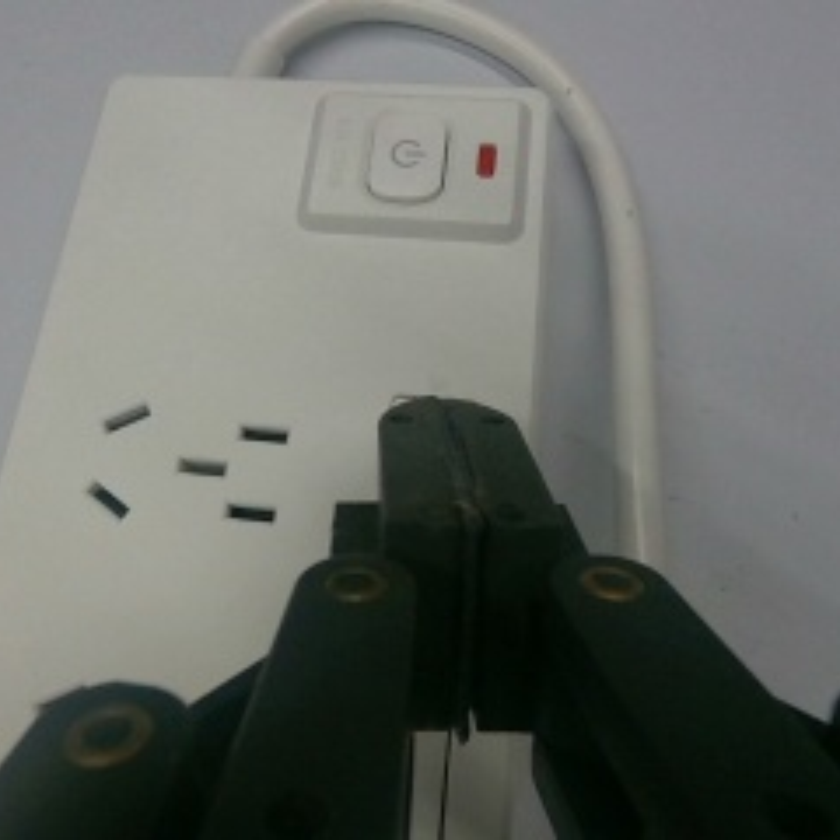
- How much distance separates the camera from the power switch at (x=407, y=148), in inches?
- 5.2 in.
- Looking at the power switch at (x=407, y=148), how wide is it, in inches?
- 0.5 in.
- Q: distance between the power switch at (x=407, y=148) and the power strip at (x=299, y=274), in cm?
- 2.9 cm.
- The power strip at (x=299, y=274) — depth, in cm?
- 13.0 cm.
